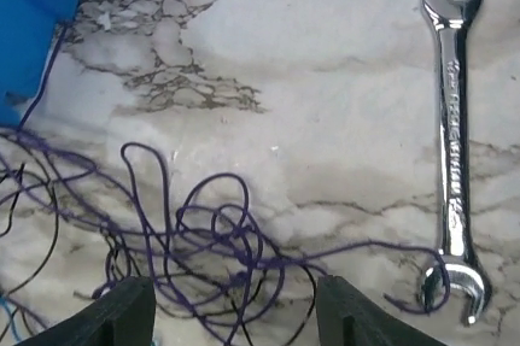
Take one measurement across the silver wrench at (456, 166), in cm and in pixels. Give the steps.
True span ≈ 12.2 cm
Endpoints: (456, 288), (458, 1)
Span in the image = sqrt((458 - 456)^2 + (288 - 1)^2) = 287 px
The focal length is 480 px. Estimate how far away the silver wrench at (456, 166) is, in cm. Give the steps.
Depth = focal length * true span / span in the image = 480 * 12.2 / 287 = 20.4 cm
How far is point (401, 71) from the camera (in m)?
0.206
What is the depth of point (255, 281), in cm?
21.8
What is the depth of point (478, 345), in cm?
20.1
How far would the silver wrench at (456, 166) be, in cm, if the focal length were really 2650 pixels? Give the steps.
Depth = focal length * true span / span in the image = 2650 * 12.2 / 287 = 112.6 cm
